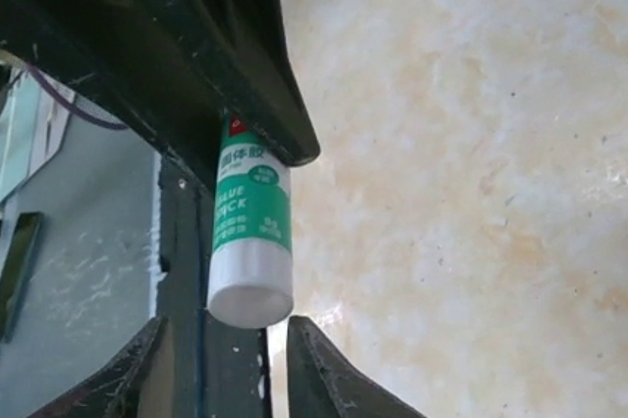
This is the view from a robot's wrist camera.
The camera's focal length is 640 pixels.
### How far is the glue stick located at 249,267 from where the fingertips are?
0.7 inches

